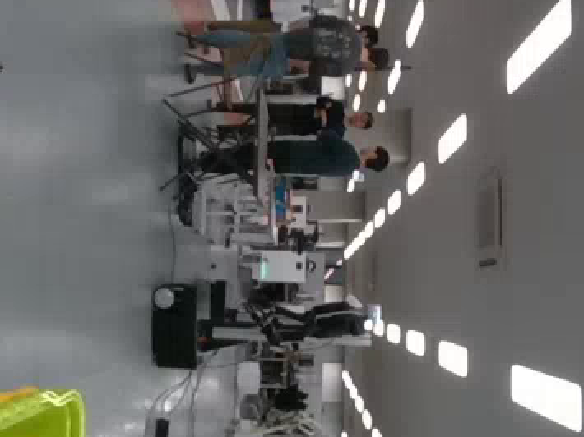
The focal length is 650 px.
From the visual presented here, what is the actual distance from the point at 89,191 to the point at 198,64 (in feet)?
8.710

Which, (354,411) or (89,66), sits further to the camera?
(354,411)

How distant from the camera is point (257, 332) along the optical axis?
4.639 meters

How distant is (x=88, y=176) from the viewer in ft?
10.317

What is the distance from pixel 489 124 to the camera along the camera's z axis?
5805 mm

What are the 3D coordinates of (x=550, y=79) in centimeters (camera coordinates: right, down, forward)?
(171.4, -93.0, 452.1)

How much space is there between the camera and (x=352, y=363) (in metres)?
9.539

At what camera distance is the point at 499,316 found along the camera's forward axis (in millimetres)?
5433

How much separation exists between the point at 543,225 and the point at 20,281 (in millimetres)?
3527

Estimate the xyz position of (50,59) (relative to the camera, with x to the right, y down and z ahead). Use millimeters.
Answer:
(-1027, -676, 2659)

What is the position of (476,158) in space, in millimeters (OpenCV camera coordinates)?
(1681, -552, 6170)

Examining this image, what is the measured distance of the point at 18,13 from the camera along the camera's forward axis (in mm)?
2353

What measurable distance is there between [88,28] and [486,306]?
413.8cm

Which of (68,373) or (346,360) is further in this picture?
(346,360)

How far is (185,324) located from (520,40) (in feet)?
10.804

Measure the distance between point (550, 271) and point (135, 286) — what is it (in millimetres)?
2724

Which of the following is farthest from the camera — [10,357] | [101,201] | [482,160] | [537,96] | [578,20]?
[482,160]

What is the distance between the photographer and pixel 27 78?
2.439 m

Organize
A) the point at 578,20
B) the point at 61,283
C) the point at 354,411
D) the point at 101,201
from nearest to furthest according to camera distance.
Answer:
the point at 61,283 → the point at 101,201 → the point at 578,20 → the point at 354,411

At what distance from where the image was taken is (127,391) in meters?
3.898

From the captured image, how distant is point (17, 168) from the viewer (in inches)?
93.08

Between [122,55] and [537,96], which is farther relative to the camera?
[537,96]

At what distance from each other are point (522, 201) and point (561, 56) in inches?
43.91
